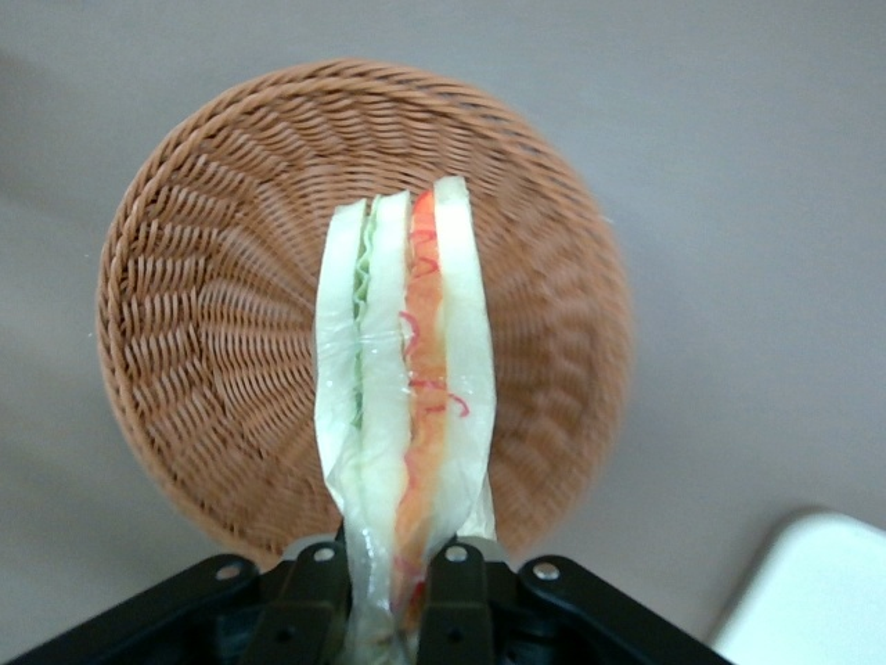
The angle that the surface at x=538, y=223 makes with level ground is 61°.
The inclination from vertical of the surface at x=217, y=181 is 27°.
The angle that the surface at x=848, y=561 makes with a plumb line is 89°.
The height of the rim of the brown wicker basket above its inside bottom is 1.9 inches.
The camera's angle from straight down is 12°.
